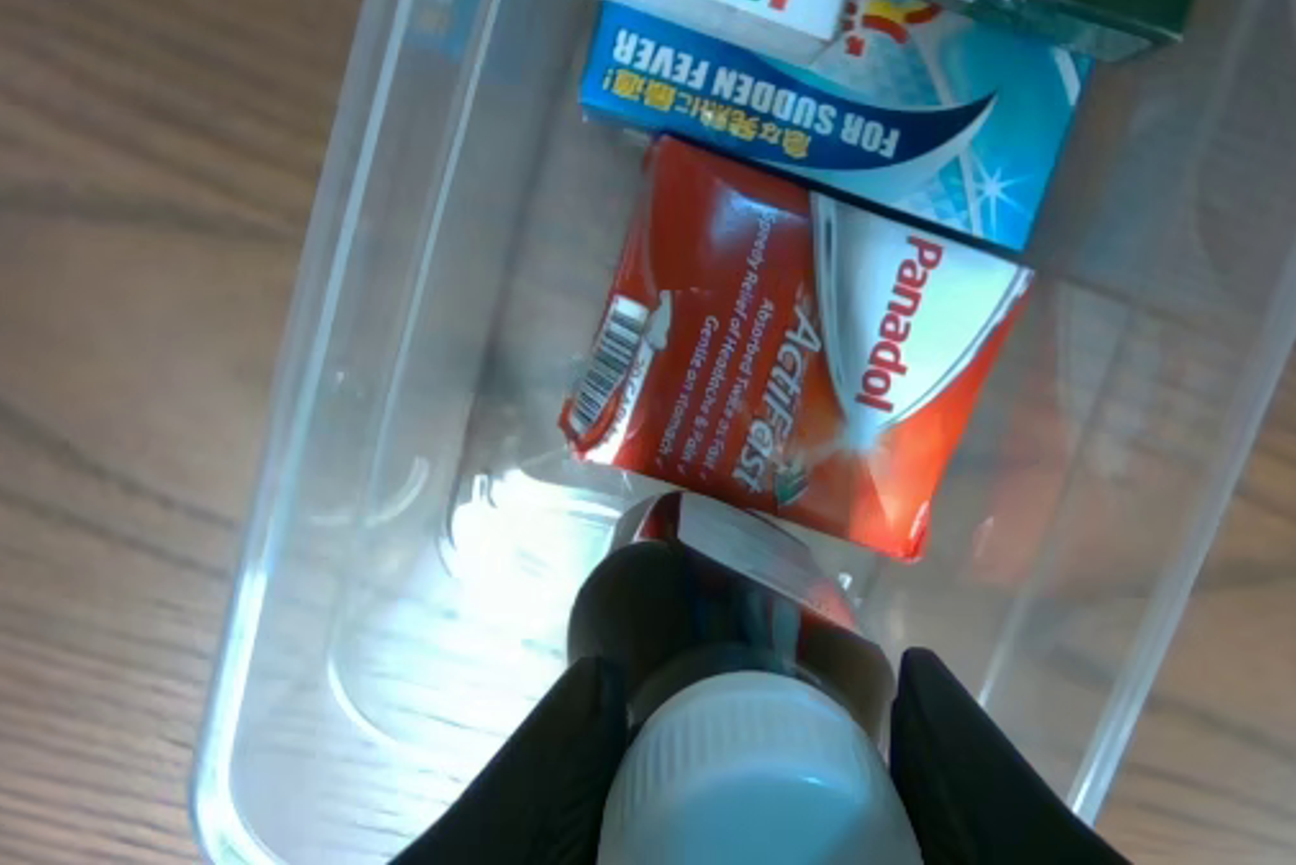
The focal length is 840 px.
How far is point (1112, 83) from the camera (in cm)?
21.0
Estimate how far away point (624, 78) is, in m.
0.166
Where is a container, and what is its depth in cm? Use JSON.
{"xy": [432, 514], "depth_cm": 21.2}
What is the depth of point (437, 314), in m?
0.204
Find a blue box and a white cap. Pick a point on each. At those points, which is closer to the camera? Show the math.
Blue box: pixel (922, 116), depth ≈ 17.3 cm
White cap: pixel (753, 784), depth ≈ 7.0 cm
Compare the depths: 7.0 < 17.3
Answer: white cap
